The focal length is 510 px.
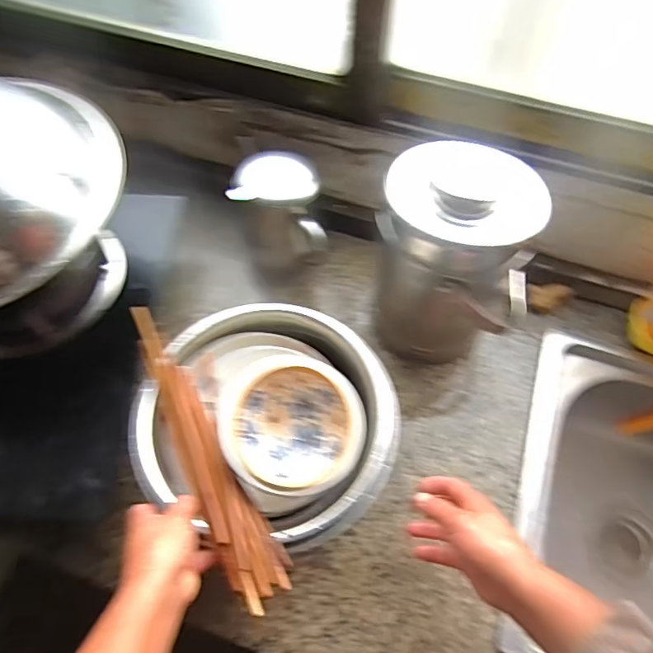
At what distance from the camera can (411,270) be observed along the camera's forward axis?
0.55 m

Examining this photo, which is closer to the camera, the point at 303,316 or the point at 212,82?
the point at 303,316

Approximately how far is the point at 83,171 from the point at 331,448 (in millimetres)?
389

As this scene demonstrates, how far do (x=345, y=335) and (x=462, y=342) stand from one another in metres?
0.17

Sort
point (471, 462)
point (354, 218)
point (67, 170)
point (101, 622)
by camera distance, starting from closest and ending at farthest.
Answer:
point (101, 622) → point (67, 170) → point (471, 462) → point (354, 218)

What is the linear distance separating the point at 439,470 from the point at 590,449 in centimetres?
37.8

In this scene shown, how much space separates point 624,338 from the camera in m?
0.70

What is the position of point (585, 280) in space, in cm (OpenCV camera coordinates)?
(36.1, -6.4, 71.3)

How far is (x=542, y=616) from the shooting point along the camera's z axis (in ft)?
1.21

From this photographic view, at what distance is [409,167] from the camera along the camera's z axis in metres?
0.53

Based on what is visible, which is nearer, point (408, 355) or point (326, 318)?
point (326, 318)

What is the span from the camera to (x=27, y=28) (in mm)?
745

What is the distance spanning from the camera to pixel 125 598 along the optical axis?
37.2 cm

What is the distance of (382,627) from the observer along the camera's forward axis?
1.760 feet

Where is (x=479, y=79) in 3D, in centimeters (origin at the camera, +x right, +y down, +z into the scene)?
(19.9, -32.1, 66.4)

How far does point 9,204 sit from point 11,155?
0.06m

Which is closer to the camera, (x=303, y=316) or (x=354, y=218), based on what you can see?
(x=303, y=316)

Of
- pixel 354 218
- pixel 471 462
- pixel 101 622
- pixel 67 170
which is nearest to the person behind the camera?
pixel 101 622

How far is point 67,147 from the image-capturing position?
536 mm

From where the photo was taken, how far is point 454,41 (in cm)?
63.0

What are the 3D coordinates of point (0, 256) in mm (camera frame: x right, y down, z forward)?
(-324, -69, 509)

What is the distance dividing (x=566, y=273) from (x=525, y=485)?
0.989ft

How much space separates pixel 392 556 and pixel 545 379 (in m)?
0.30
